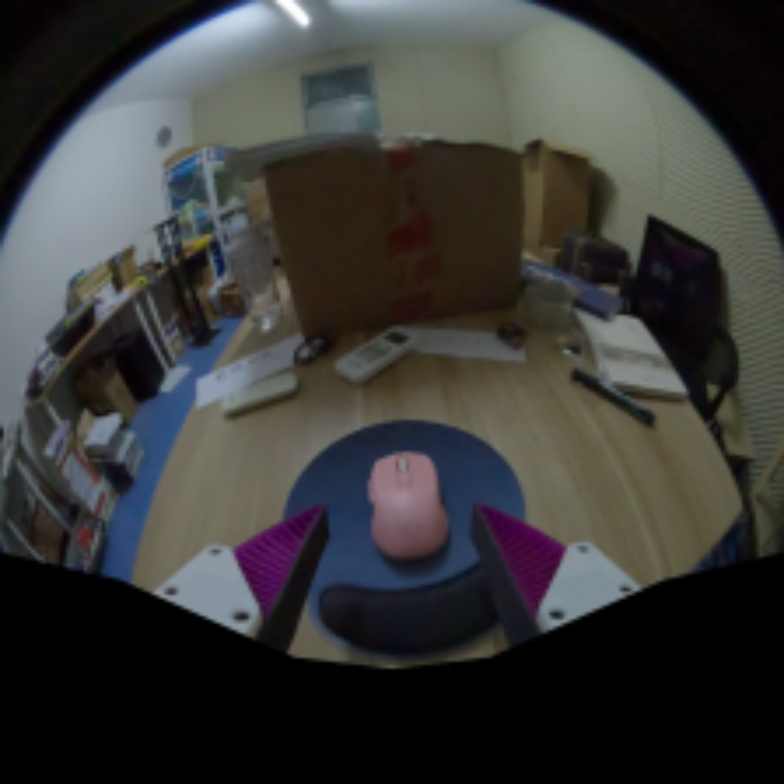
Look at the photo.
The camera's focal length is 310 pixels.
the pink mouse at (411, 519) real width	0.051 m.
